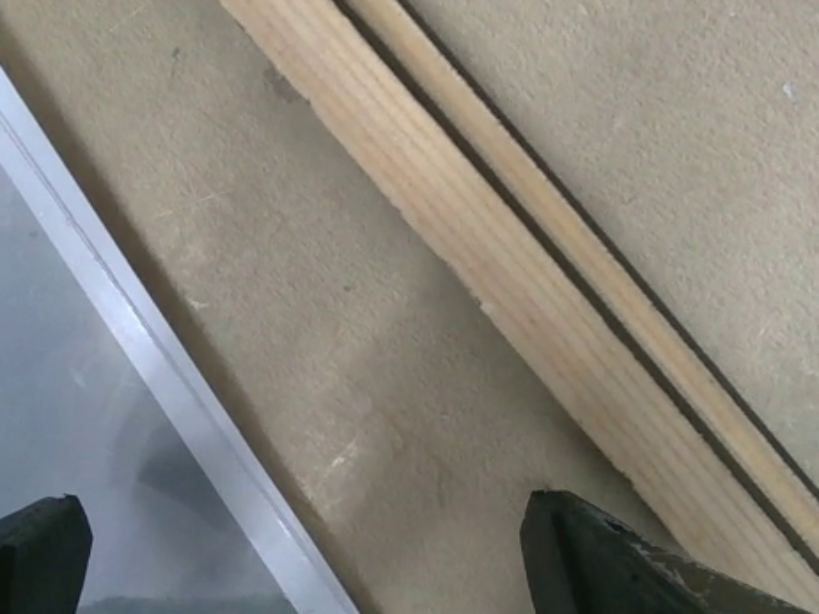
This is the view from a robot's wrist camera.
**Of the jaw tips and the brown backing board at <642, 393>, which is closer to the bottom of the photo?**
the jaw tips

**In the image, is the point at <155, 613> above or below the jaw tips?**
below

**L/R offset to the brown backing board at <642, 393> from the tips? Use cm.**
right: 6

